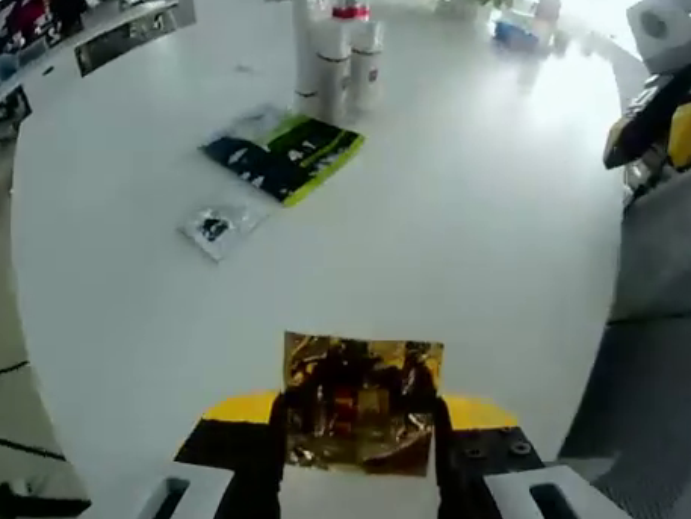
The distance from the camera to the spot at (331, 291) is 22 cm.
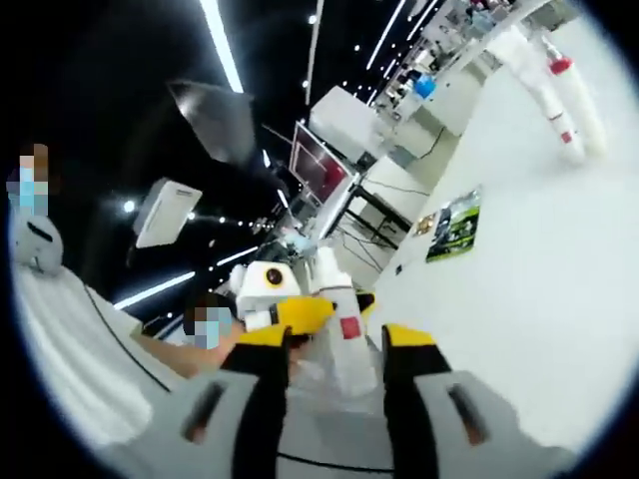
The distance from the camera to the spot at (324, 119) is 431 cm.
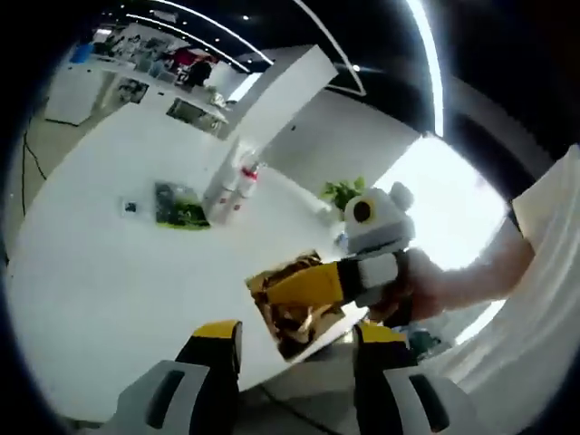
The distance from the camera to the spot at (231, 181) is 38 cm.
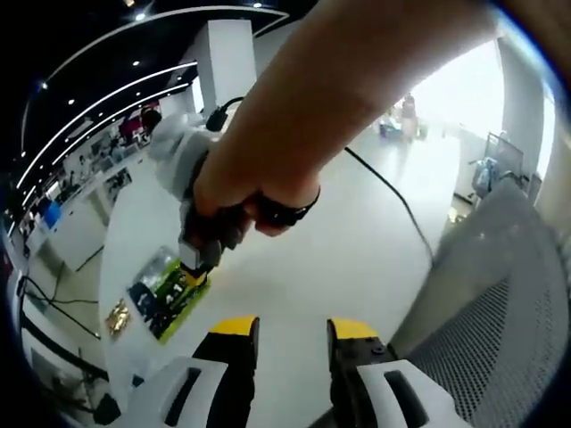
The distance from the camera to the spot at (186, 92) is 416 cm.
